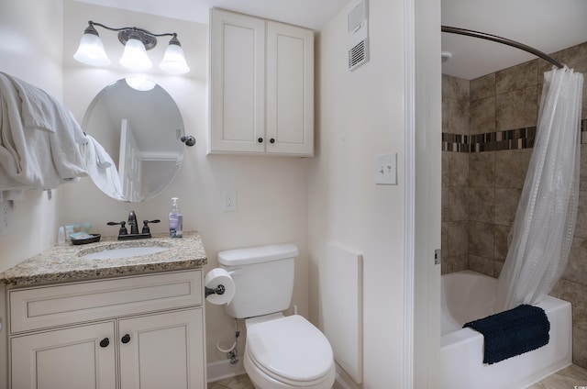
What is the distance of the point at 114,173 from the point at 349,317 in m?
1.54

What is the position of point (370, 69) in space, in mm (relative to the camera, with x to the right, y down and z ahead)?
(373, -610, 1291)

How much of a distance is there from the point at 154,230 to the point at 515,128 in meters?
2.82

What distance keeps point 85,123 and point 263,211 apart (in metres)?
1.13

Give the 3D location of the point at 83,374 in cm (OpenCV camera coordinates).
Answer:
(-79, 68, 100)

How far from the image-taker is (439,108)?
1072mm

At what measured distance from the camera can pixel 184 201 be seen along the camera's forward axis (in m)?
1.64

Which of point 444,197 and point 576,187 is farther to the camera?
point 444,197

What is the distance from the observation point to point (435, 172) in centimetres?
108

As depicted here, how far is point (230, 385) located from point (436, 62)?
2.07 m

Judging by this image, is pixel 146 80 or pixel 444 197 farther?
pixel 444 197

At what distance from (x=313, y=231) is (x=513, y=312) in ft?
4.28

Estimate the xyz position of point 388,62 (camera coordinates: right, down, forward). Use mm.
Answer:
(419, -582, 1170)

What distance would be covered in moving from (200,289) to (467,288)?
2325mm

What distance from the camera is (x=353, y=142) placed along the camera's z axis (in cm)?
142

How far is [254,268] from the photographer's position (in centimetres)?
156

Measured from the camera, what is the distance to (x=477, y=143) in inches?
95.9

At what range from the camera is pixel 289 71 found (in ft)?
5.43

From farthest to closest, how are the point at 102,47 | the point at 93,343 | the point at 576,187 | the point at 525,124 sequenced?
the point at 525,124 > the point at 576,187 > the point at 102,47 > the point at 93,343

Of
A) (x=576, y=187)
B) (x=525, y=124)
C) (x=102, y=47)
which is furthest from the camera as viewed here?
(x=525, y=124)

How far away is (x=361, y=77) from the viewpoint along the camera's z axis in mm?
1356

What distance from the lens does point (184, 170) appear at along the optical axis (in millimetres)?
1641

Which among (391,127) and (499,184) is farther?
(499,184)
